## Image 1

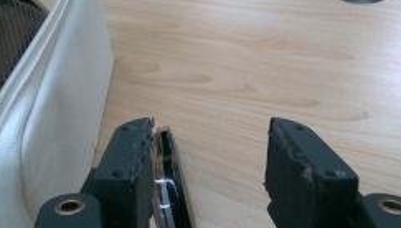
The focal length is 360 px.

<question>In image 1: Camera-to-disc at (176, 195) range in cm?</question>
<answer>17.1 cm</answer>
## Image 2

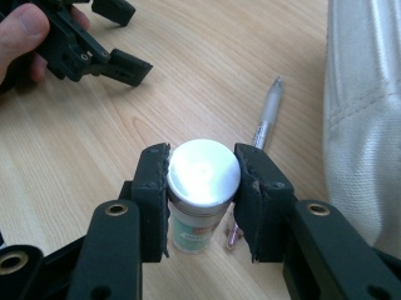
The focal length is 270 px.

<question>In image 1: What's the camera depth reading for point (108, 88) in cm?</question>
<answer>30.1 cm</answer>
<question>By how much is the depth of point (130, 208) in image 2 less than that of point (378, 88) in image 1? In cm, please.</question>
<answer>19.2 cm</answer>
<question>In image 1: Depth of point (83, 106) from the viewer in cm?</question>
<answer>21.3 cm</answer>
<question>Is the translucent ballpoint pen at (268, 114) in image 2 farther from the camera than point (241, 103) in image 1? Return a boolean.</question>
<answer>False</answer>
